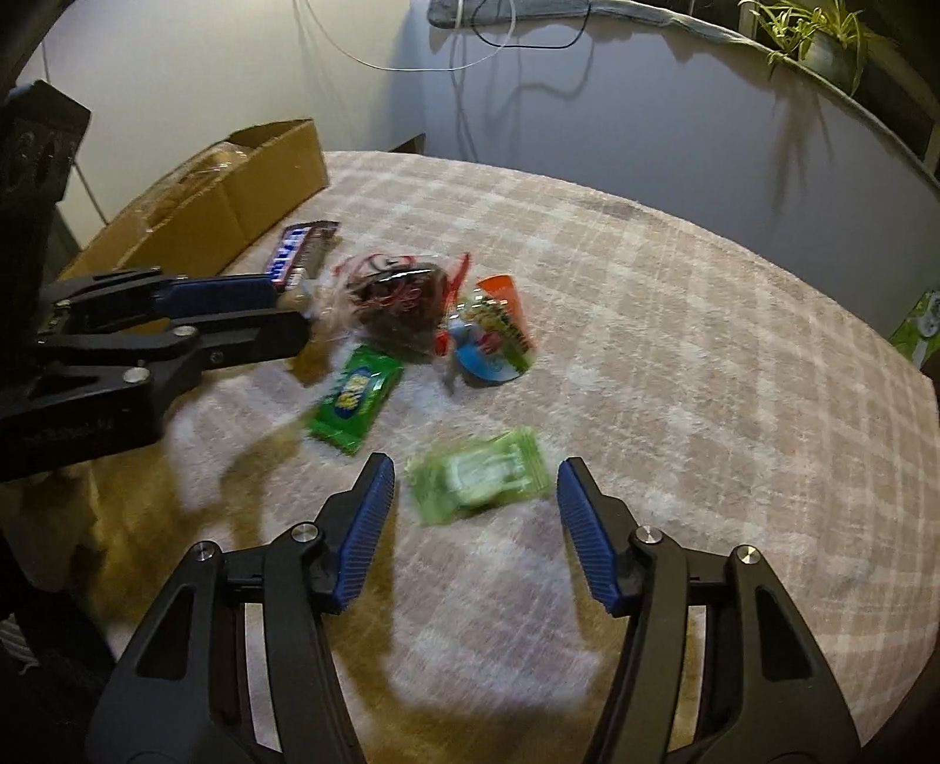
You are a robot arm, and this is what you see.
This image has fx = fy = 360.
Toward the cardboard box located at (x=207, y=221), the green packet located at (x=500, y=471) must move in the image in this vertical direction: up.
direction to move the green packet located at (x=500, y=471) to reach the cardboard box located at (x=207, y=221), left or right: left
